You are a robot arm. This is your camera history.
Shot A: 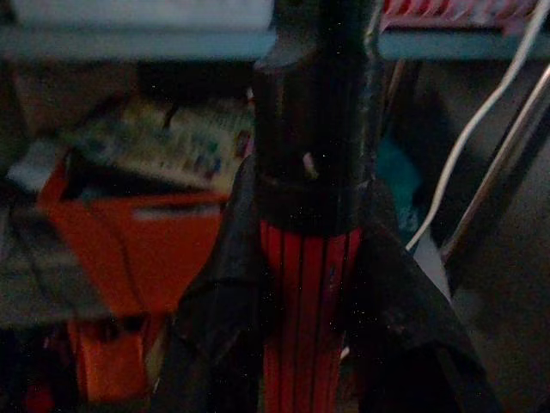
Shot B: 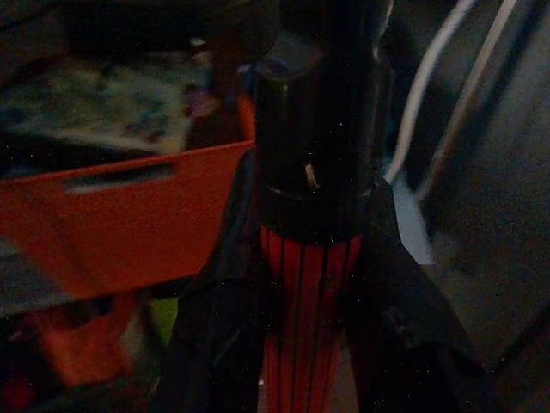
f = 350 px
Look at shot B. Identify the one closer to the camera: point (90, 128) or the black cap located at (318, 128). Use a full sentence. Between point (90, 128) and the black cap located at (318, 128), the one more in the foreground is the black cap located at (318, 128).
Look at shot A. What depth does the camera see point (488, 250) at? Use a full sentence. The estimated depth of point (488, 250) from the camera is 605 mm.
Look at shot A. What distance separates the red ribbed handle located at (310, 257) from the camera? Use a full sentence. Looking through the camera, the red ribbed handle located at (310, 257) is about 62 mm away.
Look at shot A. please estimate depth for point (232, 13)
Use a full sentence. The distance from the camera to point (232, 13) comes out to 279 mm.
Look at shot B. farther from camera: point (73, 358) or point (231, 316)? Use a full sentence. Given point (73, 358) and point (231, 316), the farther one from the lens is point (73, 358).
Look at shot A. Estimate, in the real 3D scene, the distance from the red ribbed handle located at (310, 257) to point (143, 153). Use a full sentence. The distance from the red ribbed handle located at (310, 257) to point (143, 153) is 413 mm.
